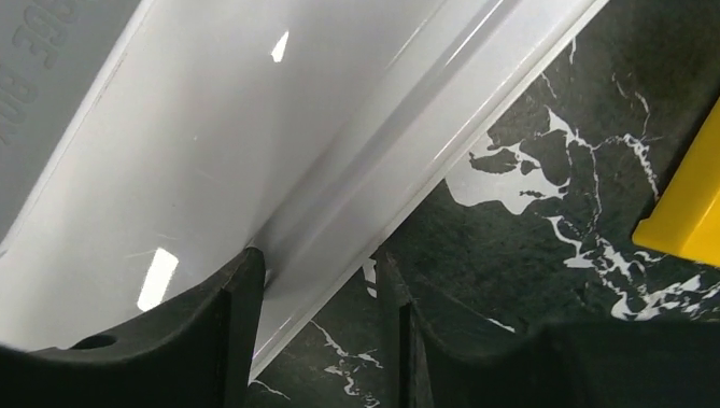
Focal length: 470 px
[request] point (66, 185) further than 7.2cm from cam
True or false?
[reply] True
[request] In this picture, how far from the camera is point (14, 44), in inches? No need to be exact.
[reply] 5
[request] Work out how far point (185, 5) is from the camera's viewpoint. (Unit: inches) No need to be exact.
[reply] 5
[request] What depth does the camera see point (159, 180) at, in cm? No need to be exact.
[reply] 14
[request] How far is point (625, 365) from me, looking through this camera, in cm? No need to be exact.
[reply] 3
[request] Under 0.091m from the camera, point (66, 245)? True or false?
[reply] False
